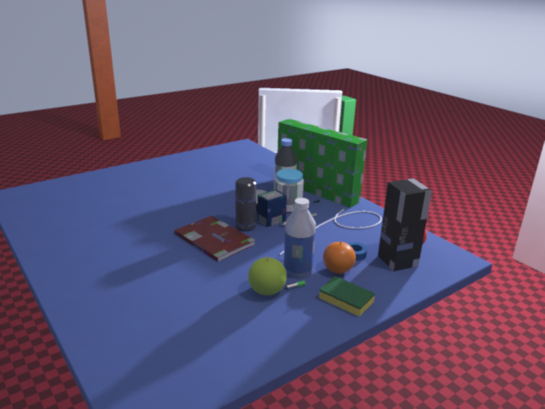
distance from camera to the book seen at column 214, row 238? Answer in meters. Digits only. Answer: 1.26
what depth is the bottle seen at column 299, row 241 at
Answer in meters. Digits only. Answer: 1.09
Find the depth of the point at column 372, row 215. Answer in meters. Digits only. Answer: 1.42
